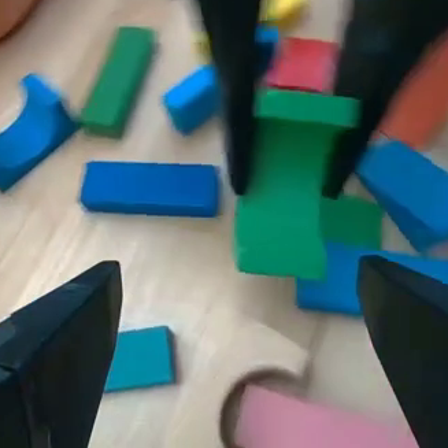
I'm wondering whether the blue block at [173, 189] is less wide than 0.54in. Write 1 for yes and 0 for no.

0

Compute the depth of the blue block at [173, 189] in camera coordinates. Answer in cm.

Close to 22.6cm.

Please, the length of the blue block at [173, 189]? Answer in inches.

2.8in, roughly.

